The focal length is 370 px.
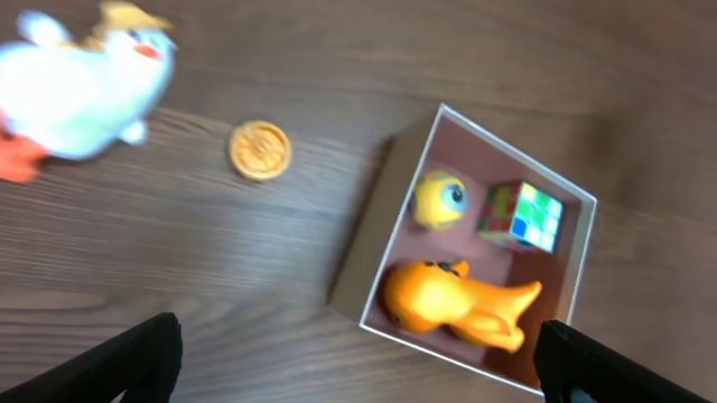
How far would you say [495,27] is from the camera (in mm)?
455

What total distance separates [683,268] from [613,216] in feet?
0.509

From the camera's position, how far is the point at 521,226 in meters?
0.360

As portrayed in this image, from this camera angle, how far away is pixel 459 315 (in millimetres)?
323

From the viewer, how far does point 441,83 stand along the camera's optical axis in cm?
41.8

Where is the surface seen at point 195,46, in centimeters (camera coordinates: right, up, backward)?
(-15.0, 14.3, -33.0)

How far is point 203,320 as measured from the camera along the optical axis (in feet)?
1.010

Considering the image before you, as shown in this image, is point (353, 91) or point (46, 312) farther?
point (353, 91)

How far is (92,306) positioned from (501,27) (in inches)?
20.63

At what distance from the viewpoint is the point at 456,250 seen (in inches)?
15.69

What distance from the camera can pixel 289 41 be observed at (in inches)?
14.23

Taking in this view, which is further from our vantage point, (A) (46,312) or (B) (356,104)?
(B) (356,104)

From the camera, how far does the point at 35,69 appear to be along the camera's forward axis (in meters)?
0.227

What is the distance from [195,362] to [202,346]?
0.013m

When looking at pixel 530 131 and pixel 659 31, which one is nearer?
pixel 530 131

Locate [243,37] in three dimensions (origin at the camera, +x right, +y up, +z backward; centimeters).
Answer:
(-11.1, 15.8, -34.7)

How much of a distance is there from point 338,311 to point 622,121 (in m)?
0.489
